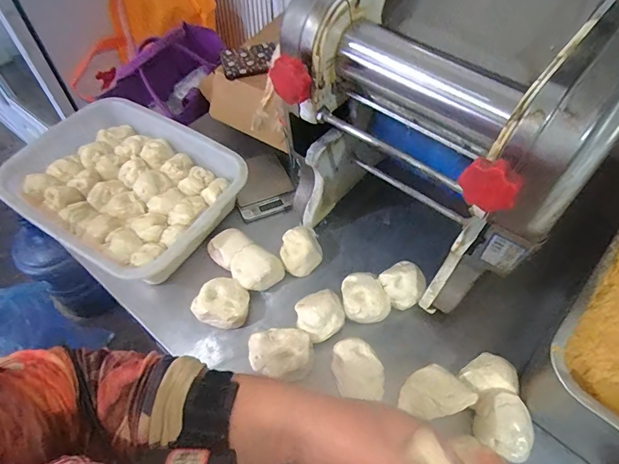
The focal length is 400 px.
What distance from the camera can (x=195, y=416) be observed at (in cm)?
29.7

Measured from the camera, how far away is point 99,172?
0.67 meters

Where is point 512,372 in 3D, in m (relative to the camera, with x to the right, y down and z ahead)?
(0.253, 0.175, 0.499)

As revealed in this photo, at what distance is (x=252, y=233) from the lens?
68.5cm

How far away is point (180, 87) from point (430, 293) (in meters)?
0.77

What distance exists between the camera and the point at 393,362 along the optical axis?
0.60 meters

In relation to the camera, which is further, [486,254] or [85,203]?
[85,203]

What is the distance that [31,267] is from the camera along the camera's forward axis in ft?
3.74

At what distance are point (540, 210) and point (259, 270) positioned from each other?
1.171ft

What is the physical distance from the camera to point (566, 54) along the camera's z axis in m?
0.33

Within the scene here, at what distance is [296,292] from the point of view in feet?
1.97

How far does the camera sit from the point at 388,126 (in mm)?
568

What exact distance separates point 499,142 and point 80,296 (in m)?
1.26

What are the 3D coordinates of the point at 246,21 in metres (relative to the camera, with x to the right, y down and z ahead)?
(-0.191, -0.632, 1.243)

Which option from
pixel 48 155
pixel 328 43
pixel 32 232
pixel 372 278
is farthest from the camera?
pixel 32 232

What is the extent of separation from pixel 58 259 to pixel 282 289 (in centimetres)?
84.8

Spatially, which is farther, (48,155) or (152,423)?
(48,155)

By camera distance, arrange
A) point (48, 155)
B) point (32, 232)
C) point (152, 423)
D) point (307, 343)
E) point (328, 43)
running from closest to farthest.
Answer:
point (152, 423) < point (328, 43) < point (307, 343) < point (48, 155) < point (32, 232)

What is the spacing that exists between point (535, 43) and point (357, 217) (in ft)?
1.14

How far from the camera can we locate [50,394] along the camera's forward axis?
0.871 feet

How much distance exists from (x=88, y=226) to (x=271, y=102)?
334 mm

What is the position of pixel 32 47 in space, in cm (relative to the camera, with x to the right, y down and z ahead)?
(-68.0, -45.3, 99.7)
